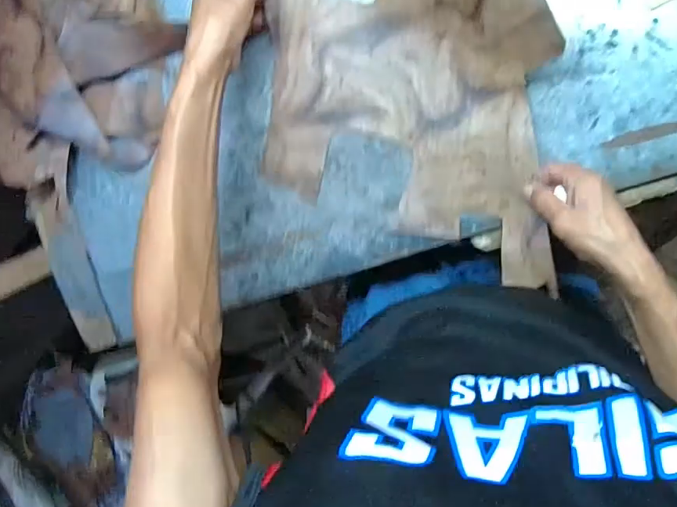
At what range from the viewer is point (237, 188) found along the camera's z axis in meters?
0.516

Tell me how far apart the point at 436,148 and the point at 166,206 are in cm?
26.0

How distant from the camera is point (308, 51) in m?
0.461

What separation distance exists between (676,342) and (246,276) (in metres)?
0.440

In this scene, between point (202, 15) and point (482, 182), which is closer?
point (202, 15)

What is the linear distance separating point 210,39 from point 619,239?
1.246 ft

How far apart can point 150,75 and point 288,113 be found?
0.184 meters

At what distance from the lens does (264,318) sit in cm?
137.4

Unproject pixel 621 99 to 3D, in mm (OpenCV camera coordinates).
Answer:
(276, -157, 403)

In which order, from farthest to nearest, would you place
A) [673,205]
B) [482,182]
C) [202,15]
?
[673,205], [482,182], [202,15]

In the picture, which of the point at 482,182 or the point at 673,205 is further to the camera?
the point at 673,205

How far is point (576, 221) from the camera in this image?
36.6 cm

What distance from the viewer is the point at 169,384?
0.302 metres

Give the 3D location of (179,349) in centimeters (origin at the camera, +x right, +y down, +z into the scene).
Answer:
(-11.8, 6.9, 33.6)

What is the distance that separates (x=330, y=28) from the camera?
451 mm

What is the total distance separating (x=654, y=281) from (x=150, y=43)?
0.568m

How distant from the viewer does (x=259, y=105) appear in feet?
1.607

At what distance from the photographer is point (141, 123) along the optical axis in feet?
1.701

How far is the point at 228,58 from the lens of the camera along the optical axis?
1.294 feet

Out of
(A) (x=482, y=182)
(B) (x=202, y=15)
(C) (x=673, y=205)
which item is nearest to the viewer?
(B) (x=202, y=15)

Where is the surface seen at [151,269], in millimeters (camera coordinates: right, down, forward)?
(-144, 12, 352)

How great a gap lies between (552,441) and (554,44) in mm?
321
